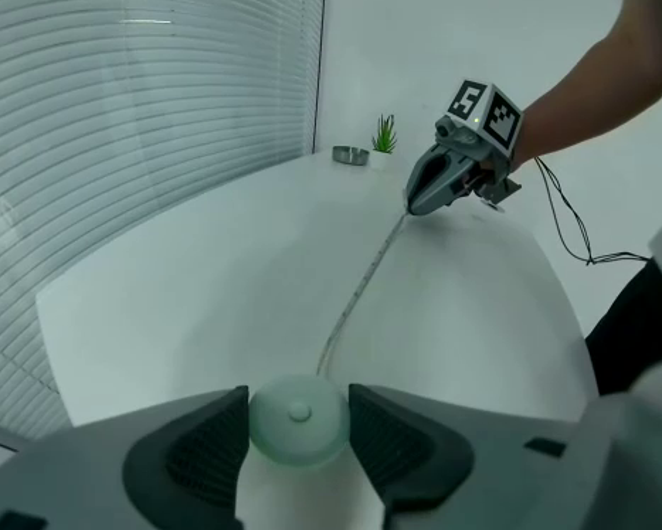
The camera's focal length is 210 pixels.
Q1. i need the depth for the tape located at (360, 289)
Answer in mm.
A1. 203 millimetres

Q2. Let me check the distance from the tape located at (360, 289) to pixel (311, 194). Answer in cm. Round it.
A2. 22 centimetres

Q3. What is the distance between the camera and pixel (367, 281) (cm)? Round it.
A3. 21 centimetres

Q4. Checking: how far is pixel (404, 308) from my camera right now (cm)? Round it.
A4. 19 centimetres

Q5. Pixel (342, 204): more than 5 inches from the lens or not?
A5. Yep

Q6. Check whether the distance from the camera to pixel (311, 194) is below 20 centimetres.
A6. Nope

